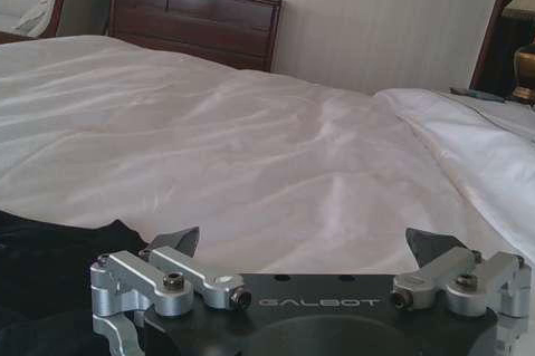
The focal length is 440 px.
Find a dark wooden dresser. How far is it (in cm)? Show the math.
Pixel: (219, 23)
Opposite edges: (111, 5), (276, 35)
Apparent size = sqrt((276 - 111)^2 + (35 - 5)^2) = 168 px
True size: about 113.2 cm
Depth = focal length * true size / apparent size = 440 * 113.2 / 168 = 296.5 cm
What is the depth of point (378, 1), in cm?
331.5
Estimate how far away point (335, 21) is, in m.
3.372
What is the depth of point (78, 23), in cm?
293.0
